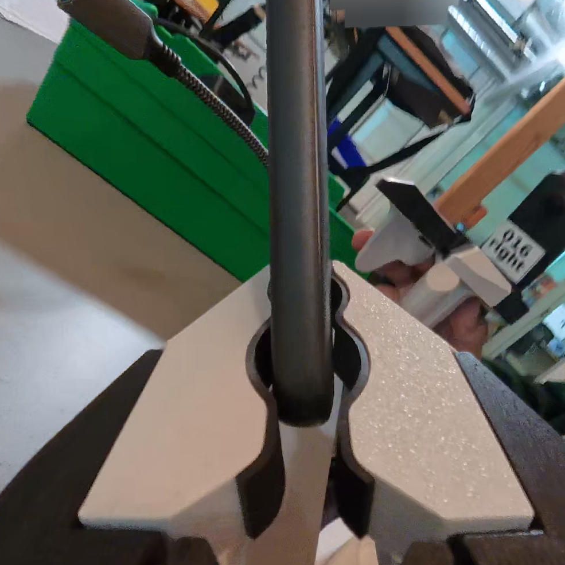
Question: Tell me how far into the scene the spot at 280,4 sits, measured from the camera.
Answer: Roughly 98 millimeters

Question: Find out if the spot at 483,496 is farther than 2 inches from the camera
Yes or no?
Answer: Yes

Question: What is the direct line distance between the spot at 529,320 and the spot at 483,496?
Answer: Roughly 4218 millimeters

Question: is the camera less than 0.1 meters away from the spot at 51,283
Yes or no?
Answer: No

